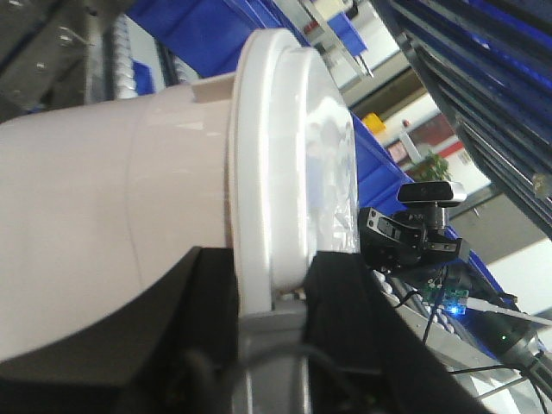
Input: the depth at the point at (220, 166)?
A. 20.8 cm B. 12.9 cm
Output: B
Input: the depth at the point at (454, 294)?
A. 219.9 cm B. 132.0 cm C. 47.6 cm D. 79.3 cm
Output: C
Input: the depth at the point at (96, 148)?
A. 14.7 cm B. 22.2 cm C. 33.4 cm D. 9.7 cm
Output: A
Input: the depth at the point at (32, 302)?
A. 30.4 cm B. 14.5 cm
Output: B
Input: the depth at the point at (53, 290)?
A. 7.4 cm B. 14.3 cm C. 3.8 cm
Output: B
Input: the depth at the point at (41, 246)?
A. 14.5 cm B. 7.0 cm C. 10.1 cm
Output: A
